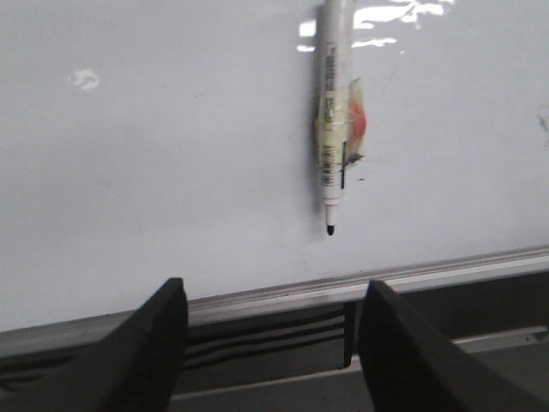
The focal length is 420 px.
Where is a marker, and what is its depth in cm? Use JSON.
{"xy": [334, 122], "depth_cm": 22.5}
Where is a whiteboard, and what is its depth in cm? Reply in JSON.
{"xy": [159, 162], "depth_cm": 25.4}
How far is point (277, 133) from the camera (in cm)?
25.0
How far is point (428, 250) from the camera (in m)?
0.286
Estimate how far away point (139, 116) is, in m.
0.244
